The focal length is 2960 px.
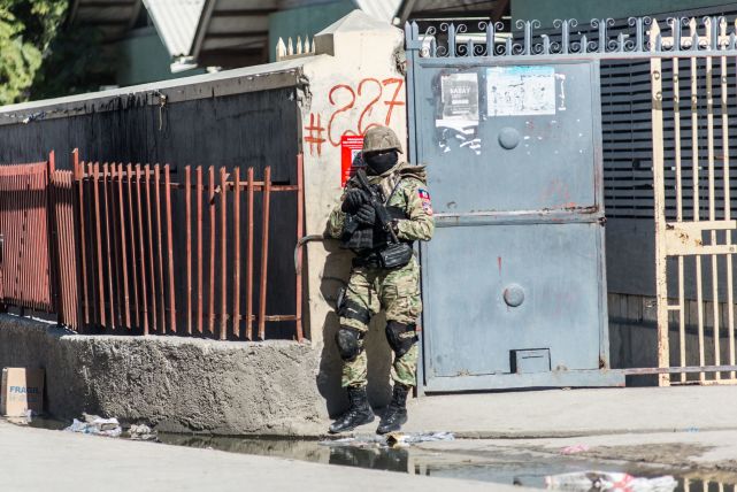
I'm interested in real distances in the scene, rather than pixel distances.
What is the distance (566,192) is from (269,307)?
2.08 meters

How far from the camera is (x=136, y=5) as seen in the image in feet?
155

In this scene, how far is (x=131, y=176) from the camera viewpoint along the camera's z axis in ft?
65.3

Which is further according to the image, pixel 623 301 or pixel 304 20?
pixel 304 20

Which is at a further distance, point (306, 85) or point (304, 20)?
point (304, 20)

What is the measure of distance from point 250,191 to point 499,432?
7.45ft

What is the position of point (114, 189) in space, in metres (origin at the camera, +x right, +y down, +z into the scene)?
(-1.75, -0.39, 20.36)

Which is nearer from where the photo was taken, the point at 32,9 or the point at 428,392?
the point at 428,392

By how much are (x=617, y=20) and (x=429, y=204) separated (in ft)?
32.7

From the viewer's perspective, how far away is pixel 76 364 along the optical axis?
20.2m

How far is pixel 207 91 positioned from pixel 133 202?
0.91 m

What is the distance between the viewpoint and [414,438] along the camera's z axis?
671 inches

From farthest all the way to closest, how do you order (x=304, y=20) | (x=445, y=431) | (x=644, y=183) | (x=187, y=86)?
(x=304, y=20) → (x=644, y=183) → (x=187, y=86) → (x=445, y=431)

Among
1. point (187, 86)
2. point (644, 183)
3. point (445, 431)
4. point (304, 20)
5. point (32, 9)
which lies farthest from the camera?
point (32, 9)

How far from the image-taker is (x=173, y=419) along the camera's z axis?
61.1ft

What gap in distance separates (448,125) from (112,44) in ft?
101

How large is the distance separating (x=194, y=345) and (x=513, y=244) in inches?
81.7

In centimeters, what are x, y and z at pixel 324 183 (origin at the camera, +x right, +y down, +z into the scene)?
(-26, -38, 1781)

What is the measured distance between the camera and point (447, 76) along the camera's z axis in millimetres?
18141

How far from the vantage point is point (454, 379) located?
18.3 meters

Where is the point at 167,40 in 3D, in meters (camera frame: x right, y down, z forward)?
(-2.79, -2.84, 40.97)

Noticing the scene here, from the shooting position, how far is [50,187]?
72.8 feet

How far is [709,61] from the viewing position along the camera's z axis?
61.9 feet
